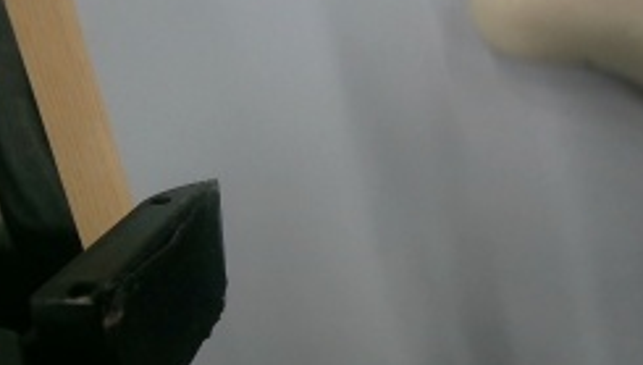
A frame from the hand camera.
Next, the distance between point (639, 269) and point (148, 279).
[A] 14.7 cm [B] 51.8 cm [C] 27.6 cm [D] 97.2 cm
[A] 14.7 cm
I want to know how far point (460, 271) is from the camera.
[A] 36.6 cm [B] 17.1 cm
[B] 17.1 cm
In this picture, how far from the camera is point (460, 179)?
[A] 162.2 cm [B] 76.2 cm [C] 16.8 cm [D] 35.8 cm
[C] 16.8 cm
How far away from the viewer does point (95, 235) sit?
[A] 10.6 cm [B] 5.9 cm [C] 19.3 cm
[C] 19.3 cm
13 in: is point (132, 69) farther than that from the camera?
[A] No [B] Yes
[A] No
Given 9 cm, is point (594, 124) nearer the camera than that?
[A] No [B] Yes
[A] No
